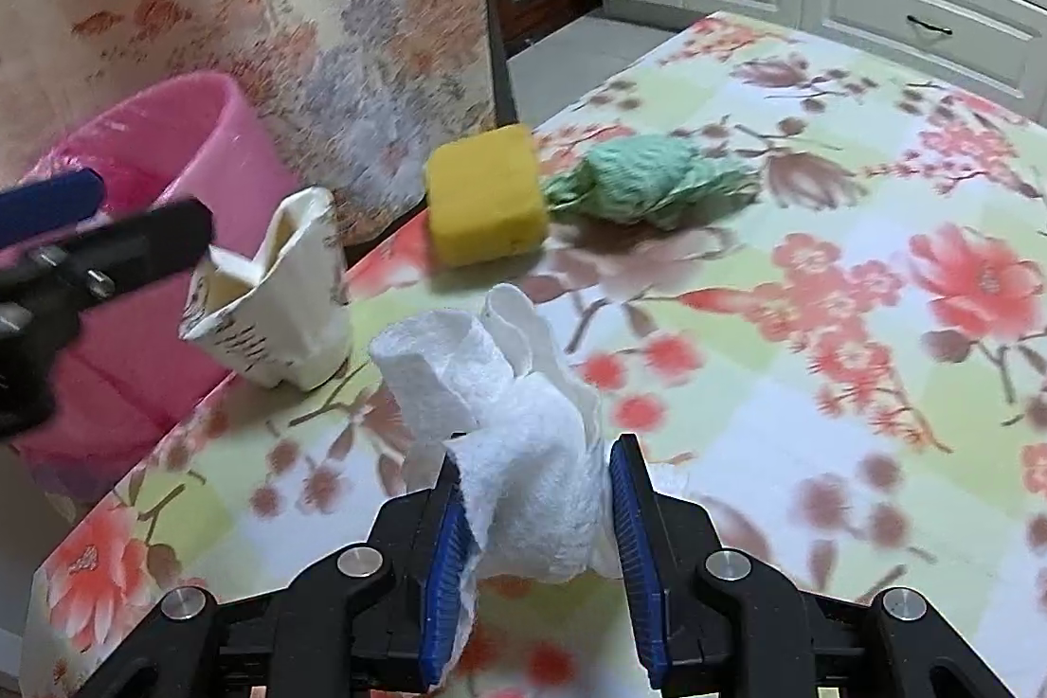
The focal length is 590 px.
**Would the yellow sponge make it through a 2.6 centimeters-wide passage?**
No.

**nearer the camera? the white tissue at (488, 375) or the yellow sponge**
The white tissue.

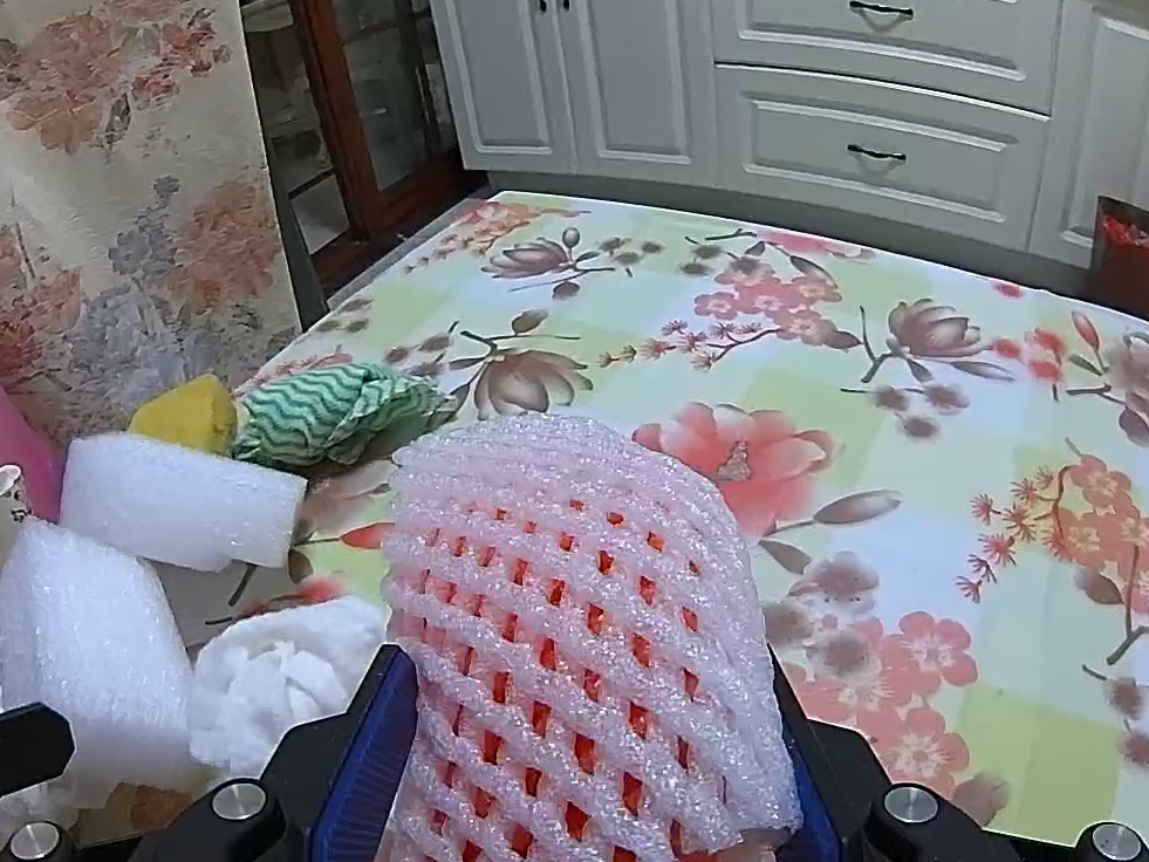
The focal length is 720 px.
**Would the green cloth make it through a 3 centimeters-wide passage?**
No.

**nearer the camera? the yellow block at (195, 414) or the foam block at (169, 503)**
The foam block.

